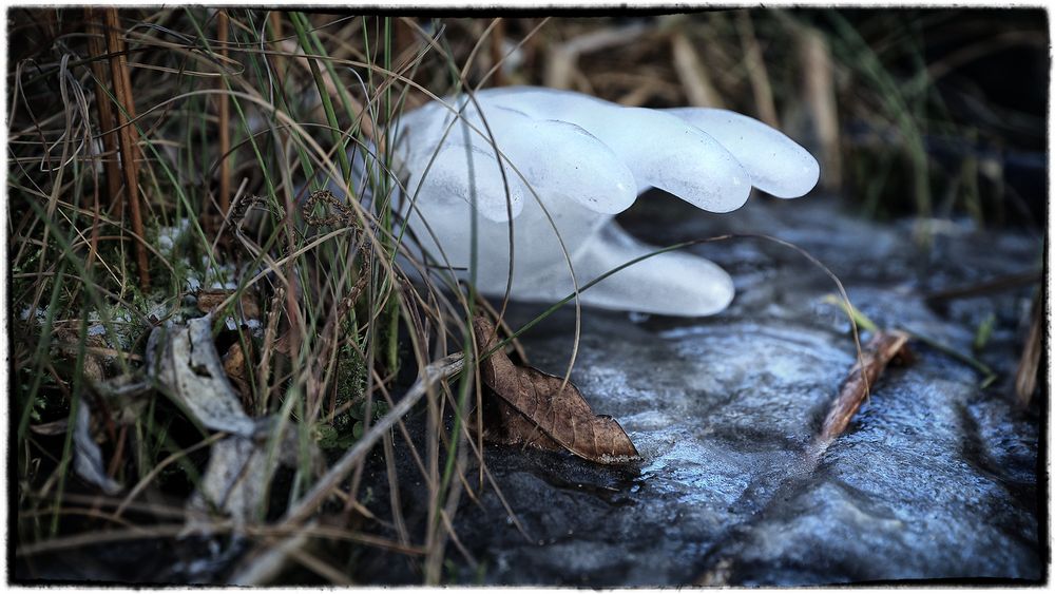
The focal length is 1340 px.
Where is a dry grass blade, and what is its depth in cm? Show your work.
Position in the image: (127, 135)
Opposite edges: (112, 8), (146, 287)
Apparent span = √((146 - 112)² + (287 - 8)²) = 281 px
True span ≈ 11.3 cm
Distance from the camera = focal length · true span / apparent span = 1340 · 11.3 / 281 = 53.9 cm
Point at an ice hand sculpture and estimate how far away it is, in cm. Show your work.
Position in the image: (583, 192)
Opposite edges: (406, 186), (805, 192)
Apparent span = √((805 - 406)² + (192 - 186)²) = 399 px
True span ≈ 17.3 cm
Distance from the camera = focal length · true span / apparent span = 1340 · 17.3 / 399 = 58.1 cm
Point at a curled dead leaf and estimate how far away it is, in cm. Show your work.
Position in the image: (544, 410)
Opposite edges: (481, 368), (635, 461)
Apparent span = √((635 - 481)² + (461 - 368)²) = 180 px
True span ≈ 7.2 cm
Distance from the camera = focal length · true span / apparent span = 1340 · 7.2 / 180 = 53.6 cm
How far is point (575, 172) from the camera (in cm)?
54.5
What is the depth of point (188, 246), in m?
0.60
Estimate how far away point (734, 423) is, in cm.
56.4
